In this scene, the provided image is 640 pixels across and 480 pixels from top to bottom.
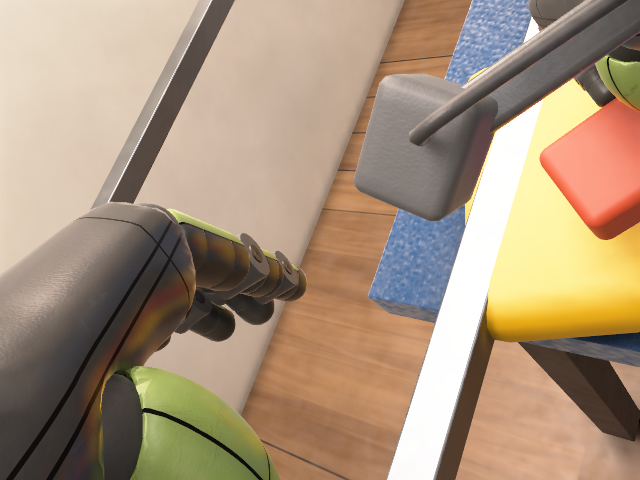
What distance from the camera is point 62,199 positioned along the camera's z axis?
101.2cm

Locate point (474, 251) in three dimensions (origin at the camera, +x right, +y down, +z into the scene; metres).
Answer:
(0.100, 0.007, 0.379)

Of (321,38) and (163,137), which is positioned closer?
(163,137)

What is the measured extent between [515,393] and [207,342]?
65.3 cm

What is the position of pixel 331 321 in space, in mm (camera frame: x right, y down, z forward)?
(27, 193, 1383)

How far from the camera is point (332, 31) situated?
152.0 centimetres

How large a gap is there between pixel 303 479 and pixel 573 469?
54.4cm

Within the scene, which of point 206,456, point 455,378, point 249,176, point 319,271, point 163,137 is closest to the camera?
point 206,456

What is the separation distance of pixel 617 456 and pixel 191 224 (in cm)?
101.7

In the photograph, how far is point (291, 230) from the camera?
1478mm

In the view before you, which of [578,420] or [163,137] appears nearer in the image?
[163,137]

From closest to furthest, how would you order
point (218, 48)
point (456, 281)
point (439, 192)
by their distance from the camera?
point (439, 192), point (456, 281), point (218, 48)

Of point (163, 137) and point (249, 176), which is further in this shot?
point (249, 176)

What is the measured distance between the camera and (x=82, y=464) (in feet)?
0.259

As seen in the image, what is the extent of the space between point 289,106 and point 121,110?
1.510ft

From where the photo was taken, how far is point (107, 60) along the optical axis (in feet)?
3.443

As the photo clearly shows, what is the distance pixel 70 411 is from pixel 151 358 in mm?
1171

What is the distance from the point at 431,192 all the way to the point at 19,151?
3.232ft

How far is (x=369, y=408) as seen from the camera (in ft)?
4.035

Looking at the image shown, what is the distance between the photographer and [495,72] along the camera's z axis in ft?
0.338

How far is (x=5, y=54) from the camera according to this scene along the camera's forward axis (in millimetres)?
917

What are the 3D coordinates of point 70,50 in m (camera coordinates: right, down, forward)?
(-0.426, -0.323, 0.996)

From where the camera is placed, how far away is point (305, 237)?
152.3cm
